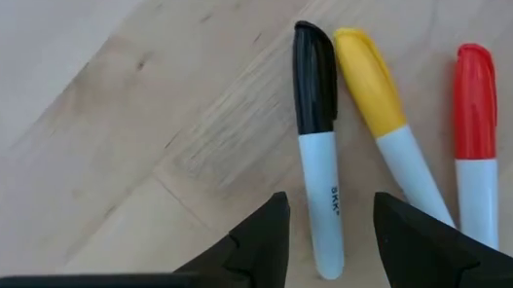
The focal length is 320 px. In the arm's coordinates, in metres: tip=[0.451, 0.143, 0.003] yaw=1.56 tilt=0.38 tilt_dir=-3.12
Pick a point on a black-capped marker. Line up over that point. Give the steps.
Black-capped marker: at (317, 146)
Going straight down, the gripper lands at: (328, 204)
Gap right in the picture ≈ -0.004 m
Gap up in the picture ≈ 0.020 m
Picture right, in the arm's axes = (cos(yaw), sin(yaw)) = (cos(1.56), sin(1.56)) = (0.011, 1.000)
Picture up, in the arm's axes = (-sin(yaw), cos(yaw)) = (-1.000, 0.011)
Move = gap right × picture right + gap up × picture up = -0.004 × (0.011, 1.000) + 0.020 × (-1.000, 0.011) = (-0.020, -0.004) m
Goal = tip + move = (0.451, 0.143) + (-0.020, -0.004) = (0.431, 0.139) m
Length of the move = √((-0.020)² + (-0.004)²) = 0.02040 m
Already lined up (within 0.02 m)? 0.02040 ≥ 0.02, so no
